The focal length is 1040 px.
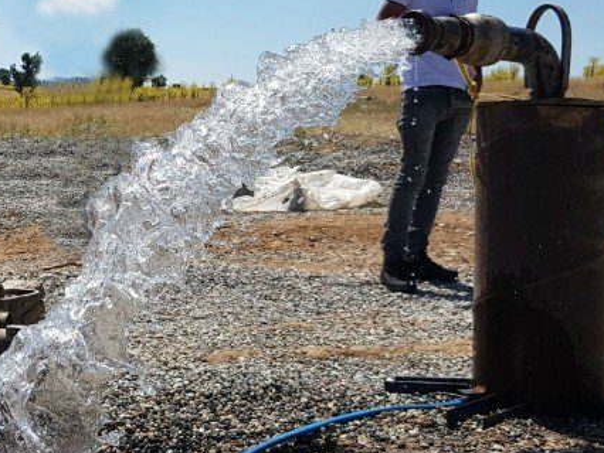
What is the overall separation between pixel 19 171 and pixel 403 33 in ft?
38.6

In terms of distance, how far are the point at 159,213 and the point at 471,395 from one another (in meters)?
1.60

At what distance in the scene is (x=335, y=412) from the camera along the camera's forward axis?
157 inches

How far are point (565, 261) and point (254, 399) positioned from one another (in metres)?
1.31

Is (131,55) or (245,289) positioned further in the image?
(131,55)

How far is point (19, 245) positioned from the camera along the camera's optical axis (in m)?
9.19

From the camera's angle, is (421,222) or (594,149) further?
(421,222)

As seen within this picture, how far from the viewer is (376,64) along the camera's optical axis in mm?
4032

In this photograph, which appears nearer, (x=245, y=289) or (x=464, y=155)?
(x=245, y=289)

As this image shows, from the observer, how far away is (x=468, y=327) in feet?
18.7

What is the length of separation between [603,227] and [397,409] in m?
0.98

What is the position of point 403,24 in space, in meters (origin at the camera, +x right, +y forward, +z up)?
(0.38, 3.91, 0.76)

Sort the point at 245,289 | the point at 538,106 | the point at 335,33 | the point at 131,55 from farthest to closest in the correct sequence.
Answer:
the point at 131,55 > the point at 245,289 > the point at 335,33 > the point at 538,106

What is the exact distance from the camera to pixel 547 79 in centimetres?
401

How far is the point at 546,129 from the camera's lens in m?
3.61

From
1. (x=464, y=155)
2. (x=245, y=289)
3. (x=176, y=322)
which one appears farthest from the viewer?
(x=464, y=155)

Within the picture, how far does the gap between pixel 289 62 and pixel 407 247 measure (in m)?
2.66

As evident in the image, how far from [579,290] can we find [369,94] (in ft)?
65.8

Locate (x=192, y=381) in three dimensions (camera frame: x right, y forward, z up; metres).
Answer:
(-0.47, 4.39, -0.65)

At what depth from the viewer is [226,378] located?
4.41 meters

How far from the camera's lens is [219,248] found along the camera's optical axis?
8750mm

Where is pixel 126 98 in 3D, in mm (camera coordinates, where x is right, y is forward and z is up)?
(-5234, 30573, 3838)

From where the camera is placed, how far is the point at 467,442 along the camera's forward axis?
351cm
